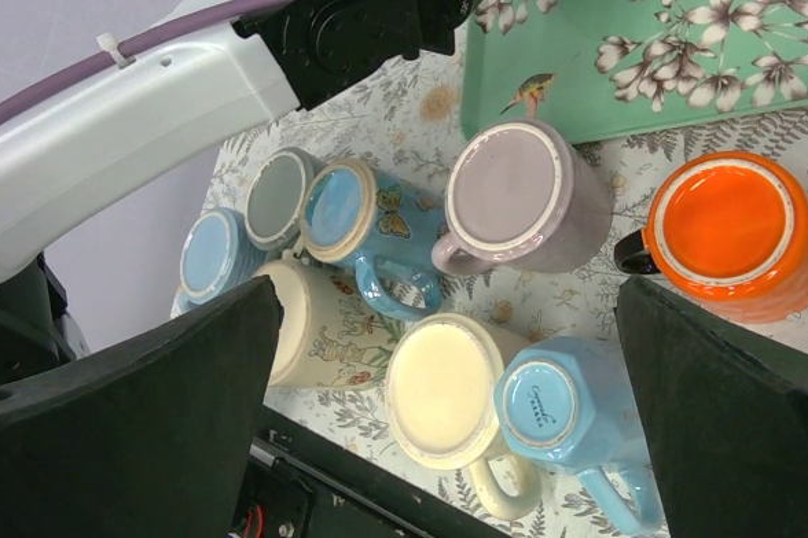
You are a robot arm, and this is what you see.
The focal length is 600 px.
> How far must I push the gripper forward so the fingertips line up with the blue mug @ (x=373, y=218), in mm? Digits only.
198
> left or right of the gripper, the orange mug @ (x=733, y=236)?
right
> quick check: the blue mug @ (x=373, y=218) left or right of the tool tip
left
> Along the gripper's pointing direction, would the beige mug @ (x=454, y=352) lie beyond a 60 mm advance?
yes
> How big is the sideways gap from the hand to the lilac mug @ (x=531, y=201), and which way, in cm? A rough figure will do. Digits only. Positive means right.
5
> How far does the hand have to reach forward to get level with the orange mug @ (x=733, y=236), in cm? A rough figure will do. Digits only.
11
